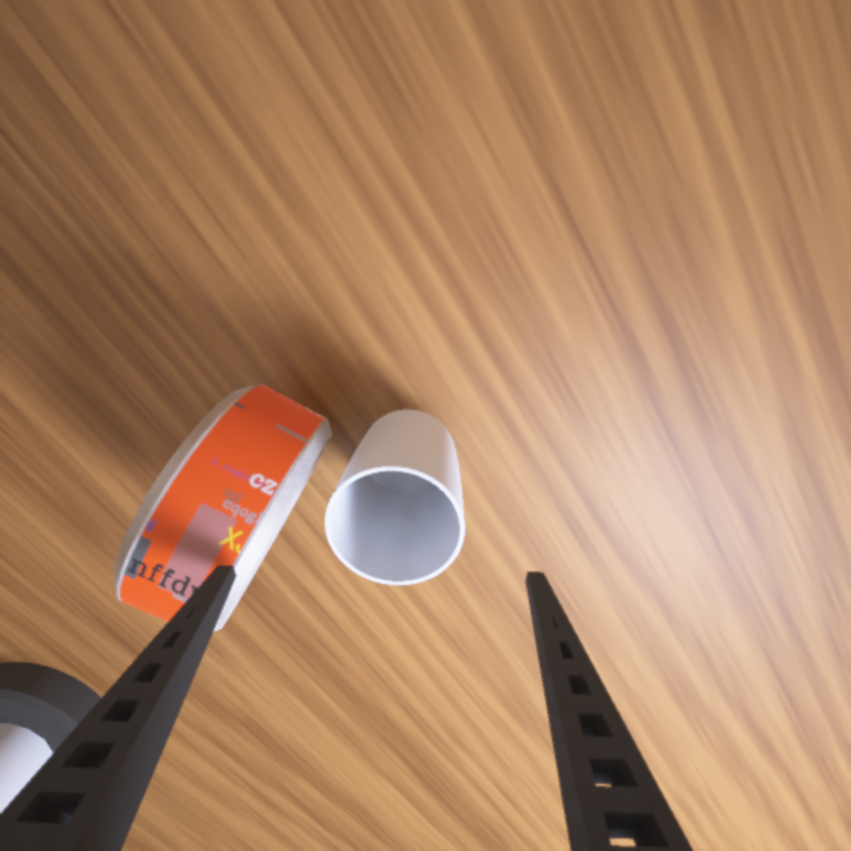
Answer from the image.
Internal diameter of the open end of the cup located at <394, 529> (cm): 4.3 cm
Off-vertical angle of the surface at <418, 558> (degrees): 0 degrees
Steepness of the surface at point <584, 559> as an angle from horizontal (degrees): 0 degrees
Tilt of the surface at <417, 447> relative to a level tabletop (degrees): 89 degrees
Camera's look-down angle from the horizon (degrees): 68 degrees
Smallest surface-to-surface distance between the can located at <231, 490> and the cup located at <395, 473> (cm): 1.0 cm
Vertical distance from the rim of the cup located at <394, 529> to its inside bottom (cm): 5.4 cm
